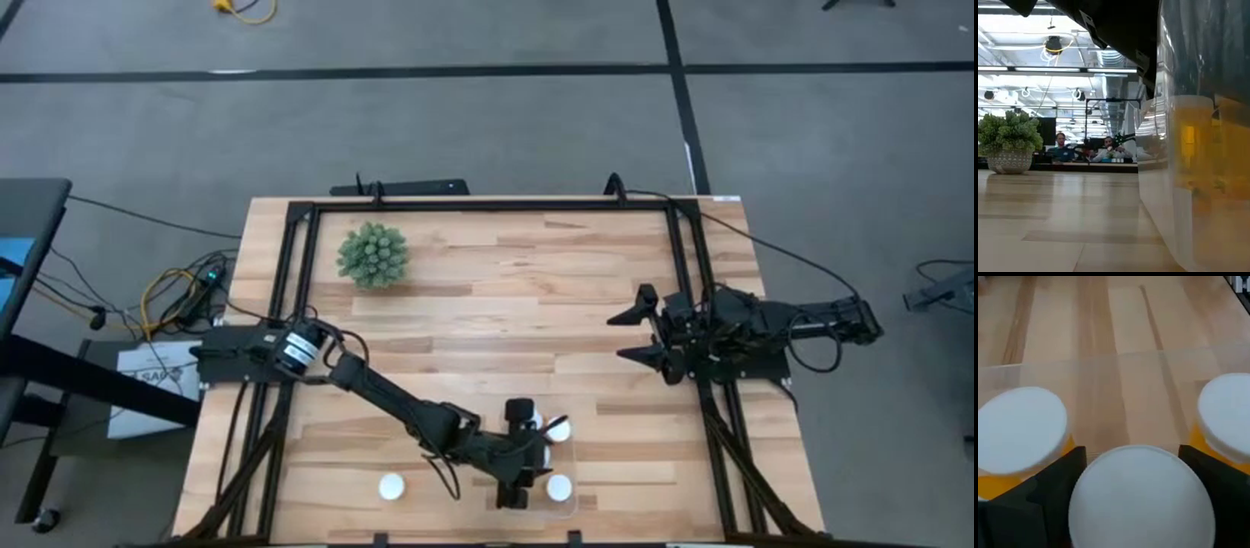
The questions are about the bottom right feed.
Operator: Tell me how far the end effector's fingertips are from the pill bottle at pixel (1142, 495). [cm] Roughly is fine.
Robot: I estimate 4 cm.
